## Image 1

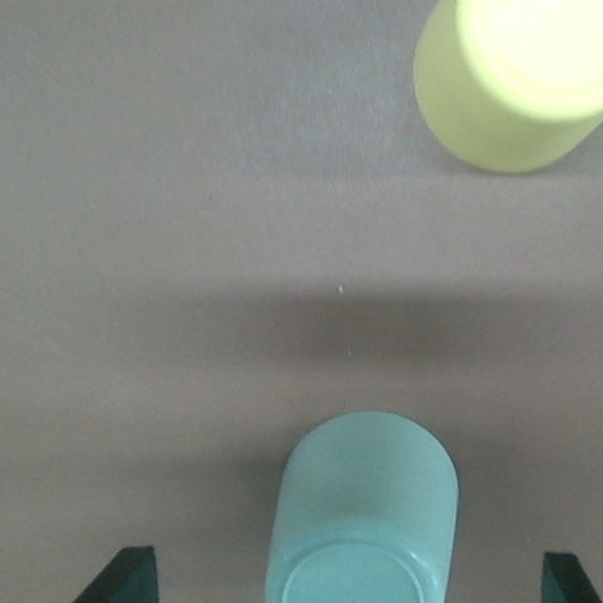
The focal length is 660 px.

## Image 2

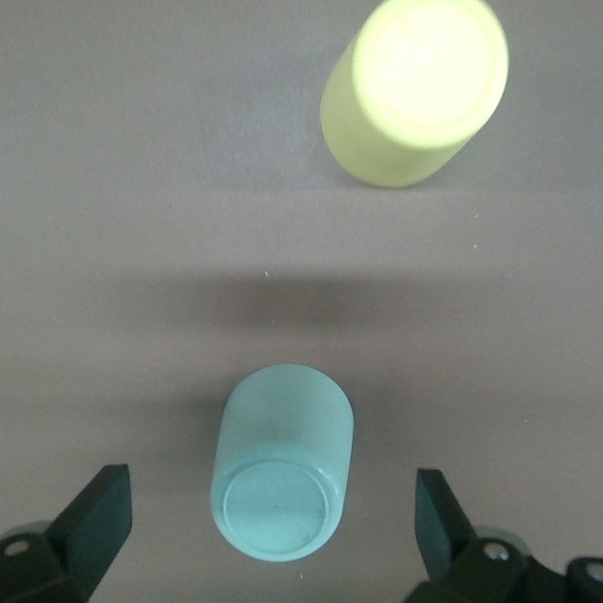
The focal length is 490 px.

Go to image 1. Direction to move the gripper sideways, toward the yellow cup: right.
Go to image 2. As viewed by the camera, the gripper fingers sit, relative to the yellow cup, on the left.
